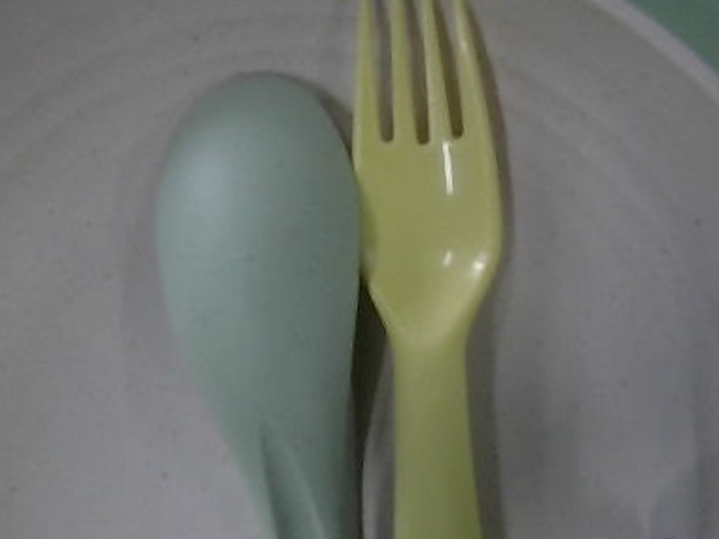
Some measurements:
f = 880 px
Operator: What's the distance from my viewpoint to the fork @ (432, 258)?
Robot: Approximately 152 mm
Operator: Range to the plate @ (687, 354)?
Robot: Approximately 145 mm
Operator: which one closer to camera, the surface at (131, 106) or the surface at (561, 33)?
Robot: The surface at (561, 33)
Operator: How far does the spoon @ (256, 258) lie from the point of view of this shot?
Robot: Approximately 148 mm
Operator: What's the straight distance from the surface at (417, 447) over to the fork @ (432, 258)?
Robot: Approximately 33 mm
Operator: How far away from the viewer does the surface at (193, 267) sit?
Robot: Approximately 151 mm
Operator: How far would I have to move to get from the plate @ (687, 354) to the spoon @ (256, 258) in a straight line?
Robot: Approximately 74 mm
Operator: Depth reading at the surface at (417, 447)?
Robot: Approximately 153 mm
